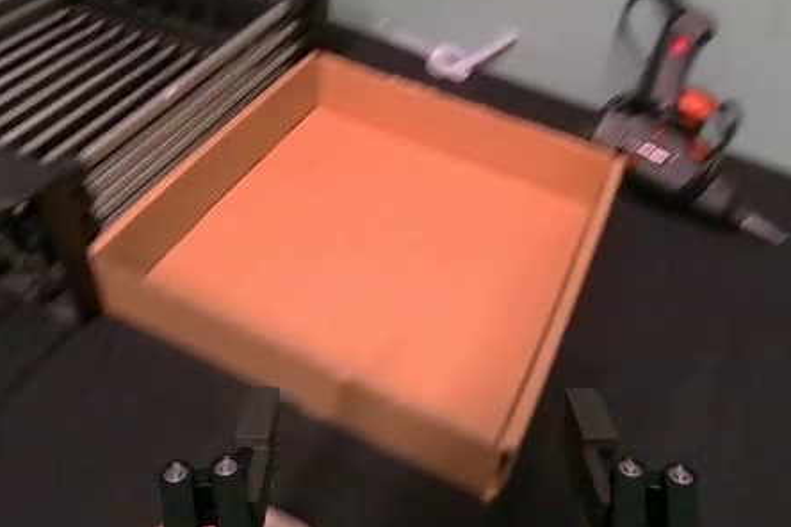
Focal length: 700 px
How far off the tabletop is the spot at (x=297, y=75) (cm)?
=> 3.3 centimeters
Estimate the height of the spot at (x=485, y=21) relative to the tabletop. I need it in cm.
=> 3.2 centimeters
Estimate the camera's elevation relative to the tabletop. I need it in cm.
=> 27.4 centimeters
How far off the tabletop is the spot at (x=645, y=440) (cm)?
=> 0.0 centimeters
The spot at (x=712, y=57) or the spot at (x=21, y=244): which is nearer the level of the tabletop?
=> The spot at (x=21, y=244)
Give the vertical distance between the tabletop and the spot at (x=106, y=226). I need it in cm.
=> 3.5 centimeters
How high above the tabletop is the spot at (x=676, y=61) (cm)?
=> 7.0 centimeters
